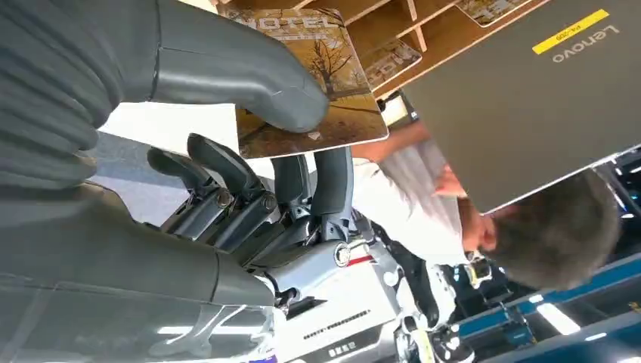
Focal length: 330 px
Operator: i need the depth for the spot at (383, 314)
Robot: around 590.3 cm
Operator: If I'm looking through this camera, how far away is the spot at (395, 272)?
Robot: around 177.1 cm
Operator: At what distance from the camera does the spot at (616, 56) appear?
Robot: around 31.5 cm
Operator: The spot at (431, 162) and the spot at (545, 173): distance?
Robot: around 37.5 cm
